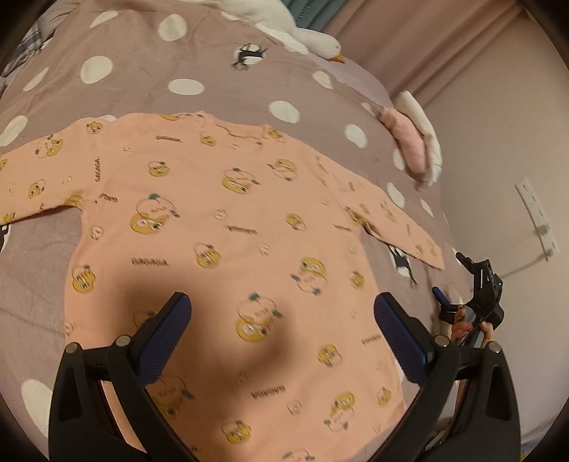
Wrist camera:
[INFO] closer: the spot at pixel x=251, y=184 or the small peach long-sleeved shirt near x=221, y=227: The small peach long-sleeved shirt near x=221, y=227.
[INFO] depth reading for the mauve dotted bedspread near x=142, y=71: 9.6 inches.
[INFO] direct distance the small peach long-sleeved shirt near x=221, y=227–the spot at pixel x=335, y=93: 18.3 inches.
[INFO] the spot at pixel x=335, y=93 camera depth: 18.0 inches.
